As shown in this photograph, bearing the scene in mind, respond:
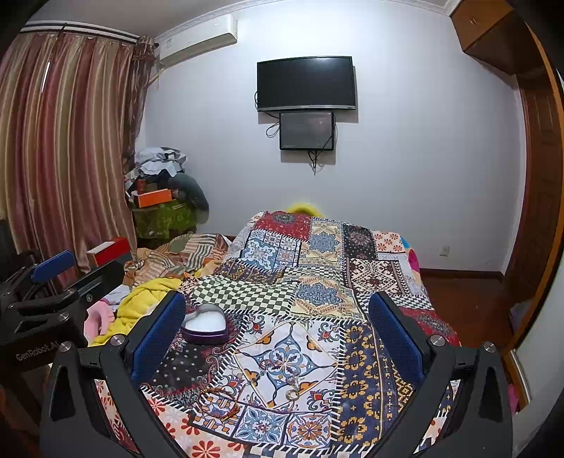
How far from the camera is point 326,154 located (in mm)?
1511

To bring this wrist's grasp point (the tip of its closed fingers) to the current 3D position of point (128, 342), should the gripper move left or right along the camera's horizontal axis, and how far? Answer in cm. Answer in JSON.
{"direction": "left", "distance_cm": 5.8}

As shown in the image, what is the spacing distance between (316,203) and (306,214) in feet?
0.360

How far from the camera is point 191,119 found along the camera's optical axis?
171.3 cm

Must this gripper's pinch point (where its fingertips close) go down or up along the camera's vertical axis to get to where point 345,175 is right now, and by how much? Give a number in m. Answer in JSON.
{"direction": "up", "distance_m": 0.463}

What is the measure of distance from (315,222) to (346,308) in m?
0.574

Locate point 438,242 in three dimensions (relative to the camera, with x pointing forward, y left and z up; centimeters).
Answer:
(144.3, -136.2, -8.0)

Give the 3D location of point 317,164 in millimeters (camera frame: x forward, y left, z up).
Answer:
(1557, -318, 511)

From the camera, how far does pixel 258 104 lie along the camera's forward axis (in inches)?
57.69

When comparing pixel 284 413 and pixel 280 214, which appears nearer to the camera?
pixel 284 413

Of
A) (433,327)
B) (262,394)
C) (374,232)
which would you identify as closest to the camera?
(262,394)

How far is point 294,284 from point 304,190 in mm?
1193

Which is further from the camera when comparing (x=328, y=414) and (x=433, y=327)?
(x=433, y=327)

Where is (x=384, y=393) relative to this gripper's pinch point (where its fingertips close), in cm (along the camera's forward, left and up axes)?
(8.0, -14.8, -18.3)

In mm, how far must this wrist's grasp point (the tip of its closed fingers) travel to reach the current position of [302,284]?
474

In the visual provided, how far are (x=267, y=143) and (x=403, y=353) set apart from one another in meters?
1.720

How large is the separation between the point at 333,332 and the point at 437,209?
1.575 metres

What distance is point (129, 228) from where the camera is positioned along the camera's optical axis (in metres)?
1.651

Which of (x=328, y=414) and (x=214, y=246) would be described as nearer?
(x=328, y=414)

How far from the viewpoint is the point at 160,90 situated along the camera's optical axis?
5.574ft

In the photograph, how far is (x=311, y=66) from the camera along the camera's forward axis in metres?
1.242

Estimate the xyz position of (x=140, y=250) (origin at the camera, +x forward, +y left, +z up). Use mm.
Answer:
(1068, 766, -98)

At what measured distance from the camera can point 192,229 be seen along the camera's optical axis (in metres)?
2.017

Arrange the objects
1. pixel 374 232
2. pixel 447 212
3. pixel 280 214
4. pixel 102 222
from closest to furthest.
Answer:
1. pixel 374 232
2. pixel 280 214
3. pixel 447 212
4. pixel 102 222

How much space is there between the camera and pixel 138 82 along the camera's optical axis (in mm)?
1527

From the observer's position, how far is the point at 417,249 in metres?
1.521

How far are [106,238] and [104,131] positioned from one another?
974 mm
